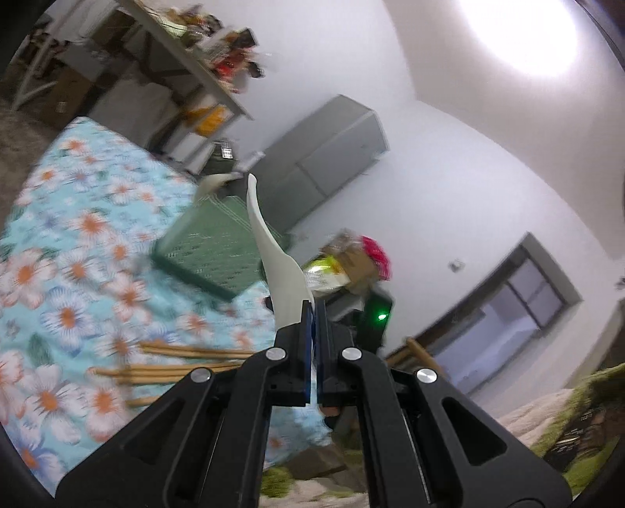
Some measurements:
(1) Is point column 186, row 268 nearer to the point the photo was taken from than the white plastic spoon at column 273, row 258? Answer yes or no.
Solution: no
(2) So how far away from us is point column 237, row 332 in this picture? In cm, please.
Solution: 37.0cm
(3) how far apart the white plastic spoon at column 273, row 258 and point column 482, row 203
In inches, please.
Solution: 92.9in
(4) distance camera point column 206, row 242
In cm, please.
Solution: 31.3cm
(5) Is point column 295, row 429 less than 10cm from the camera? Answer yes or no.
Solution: no
